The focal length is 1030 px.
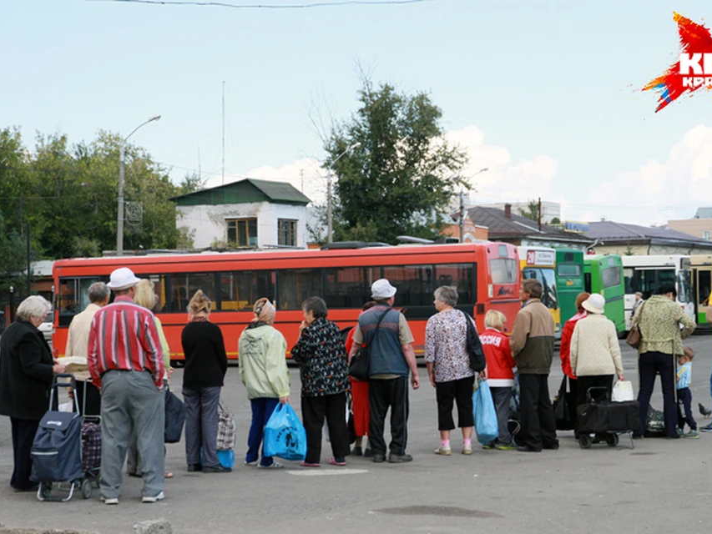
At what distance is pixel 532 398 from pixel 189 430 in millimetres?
3687

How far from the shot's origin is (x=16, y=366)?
28.3ft

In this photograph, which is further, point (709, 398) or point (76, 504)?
point (709, 398)

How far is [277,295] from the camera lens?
88.4 ft

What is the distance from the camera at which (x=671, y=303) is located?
1184 cm

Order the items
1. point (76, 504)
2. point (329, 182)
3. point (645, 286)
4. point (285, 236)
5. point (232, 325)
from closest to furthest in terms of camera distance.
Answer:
point (76, 504)
point (232, 325)
point (645, 286)
point (329, 182)
point (285, 236)

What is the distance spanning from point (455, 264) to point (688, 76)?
956cm

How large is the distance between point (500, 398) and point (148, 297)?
167 inches

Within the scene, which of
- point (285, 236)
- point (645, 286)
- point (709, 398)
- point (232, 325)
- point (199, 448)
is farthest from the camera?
point (285, 236)

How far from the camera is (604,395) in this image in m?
11.3

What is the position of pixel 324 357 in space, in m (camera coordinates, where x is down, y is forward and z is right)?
(0.89, 10.11, -0.31)

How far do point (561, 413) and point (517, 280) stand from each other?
1582 cm

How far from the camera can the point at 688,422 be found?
1198cm

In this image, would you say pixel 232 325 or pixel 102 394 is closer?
pixel 102 394

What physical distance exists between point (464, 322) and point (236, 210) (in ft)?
178

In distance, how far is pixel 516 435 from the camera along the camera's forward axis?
1131 cm

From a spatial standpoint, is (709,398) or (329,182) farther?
(329,182)

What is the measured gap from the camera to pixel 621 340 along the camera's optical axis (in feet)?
125

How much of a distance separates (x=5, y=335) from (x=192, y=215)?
5793 cm

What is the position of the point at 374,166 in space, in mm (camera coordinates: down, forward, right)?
(-5549, 56741, 1014)

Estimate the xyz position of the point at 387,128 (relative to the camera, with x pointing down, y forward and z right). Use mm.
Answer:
(-7634, 56823, 1753)

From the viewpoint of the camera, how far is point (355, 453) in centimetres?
1114

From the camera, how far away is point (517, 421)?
11.3m
